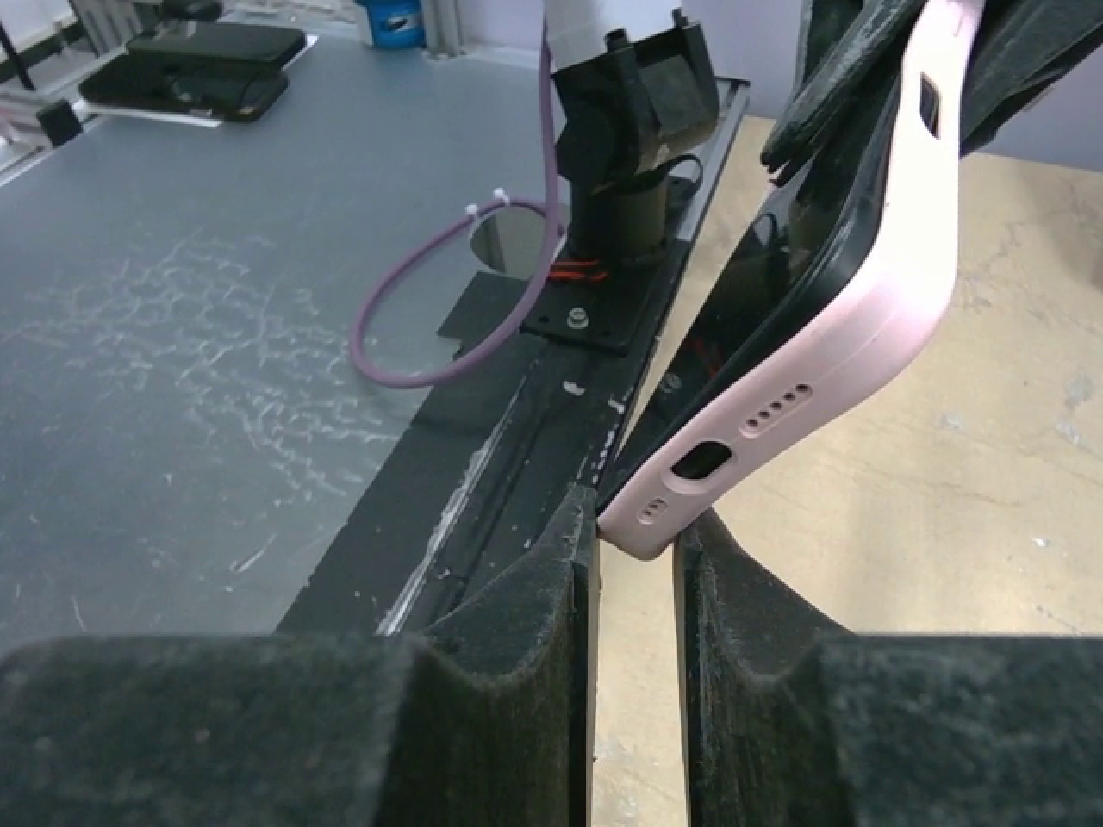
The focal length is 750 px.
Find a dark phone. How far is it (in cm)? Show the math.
Position in the image: (211, 90)
Endpoints: (89, 78), (278, 96)
Span in pixels = √((278 − 89)² + (96 − 78)²) = 190 px
True span ≈ 16.5 cm
Depth = focal length × true span ÷ span in pixels = 750 × 16.5 ÷ 190 = 65.1 cm
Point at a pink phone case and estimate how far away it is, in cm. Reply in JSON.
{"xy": [864, 336], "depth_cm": 8.2}
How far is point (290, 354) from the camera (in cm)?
44.1
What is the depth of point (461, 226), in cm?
52.9
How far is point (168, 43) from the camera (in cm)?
67.6
